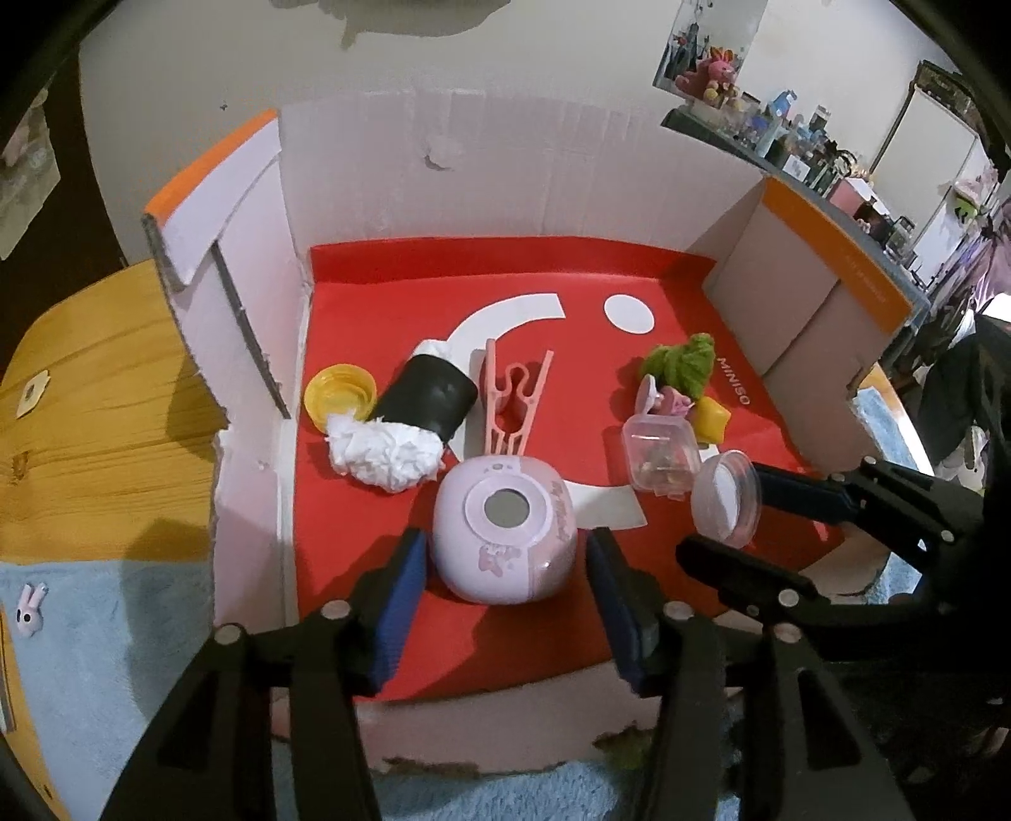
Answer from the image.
I need the actual distance from the pink rounded case at (507, 529) to the green plush at (683, 364), not the on-screen one. (in centimeters)
roughly 11.8 centimeters
Before I do anything, I need to know how wide the pink rounded case at (507, 529) is. (in centimeters)
roughly 4.2 centimeters
Determine the distance from the yellow toy at (710, 415) to the pink clothes peg at (512, 397). (in centimeters)
roughly 9.2 centimeters
I want to know how far the yellow cap at (339, 391) is from the camera. (in centimeters)
roughly 14.5 centimeters
